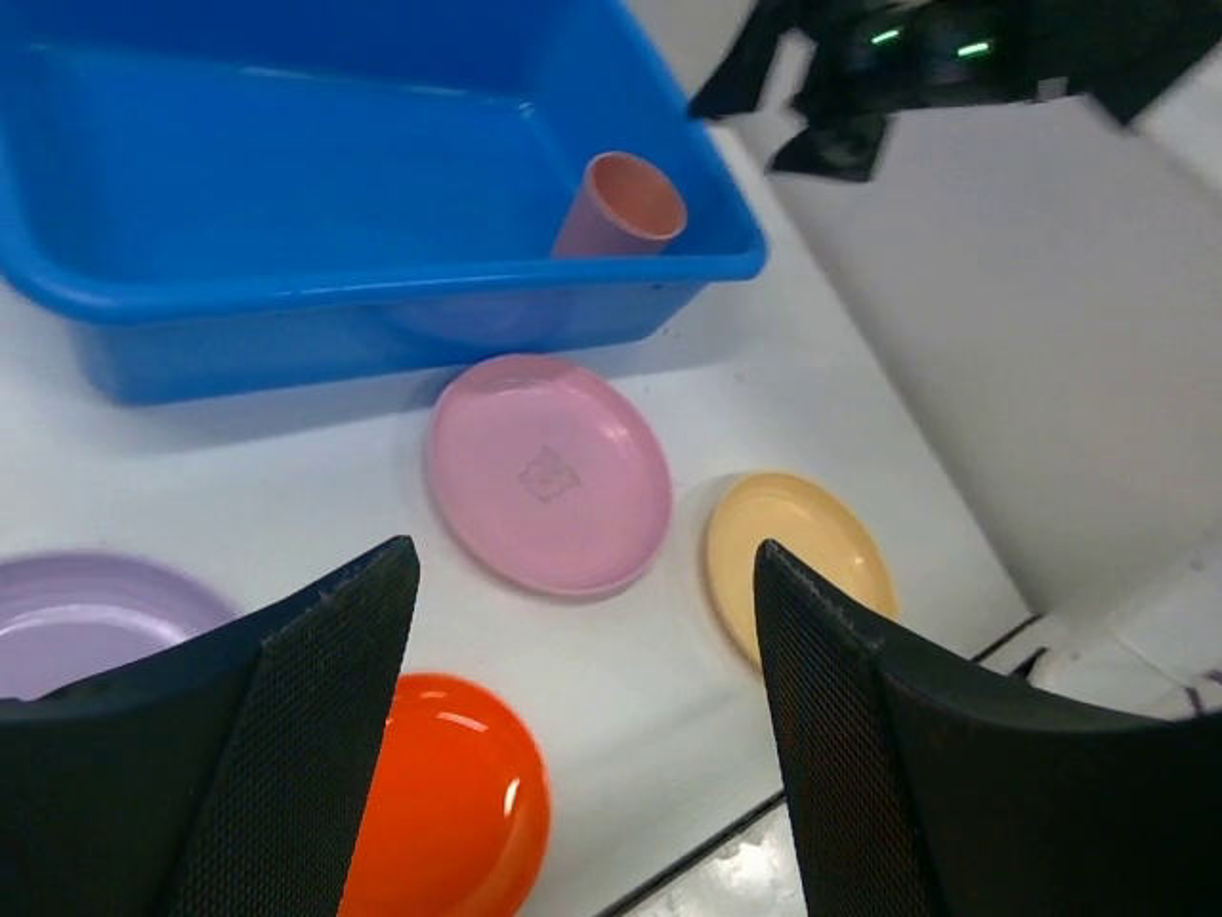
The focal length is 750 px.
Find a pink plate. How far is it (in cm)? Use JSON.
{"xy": [548, 478], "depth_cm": 57.6}
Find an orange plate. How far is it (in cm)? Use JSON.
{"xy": [451, 841], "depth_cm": 42.2}
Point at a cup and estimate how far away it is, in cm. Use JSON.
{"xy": [617, 228], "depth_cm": 56.0}
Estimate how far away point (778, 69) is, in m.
0.949
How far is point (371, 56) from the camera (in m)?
0.667
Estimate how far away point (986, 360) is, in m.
0.809
